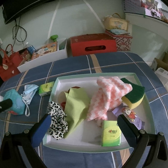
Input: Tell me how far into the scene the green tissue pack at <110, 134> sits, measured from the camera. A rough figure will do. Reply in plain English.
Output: Close to 14 centimeters.
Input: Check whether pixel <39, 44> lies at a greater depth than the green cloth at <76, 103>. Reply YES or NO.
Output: YES.
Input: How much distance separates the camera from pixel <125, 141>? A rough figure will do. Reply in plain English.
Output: Looks like 14 centimeters.
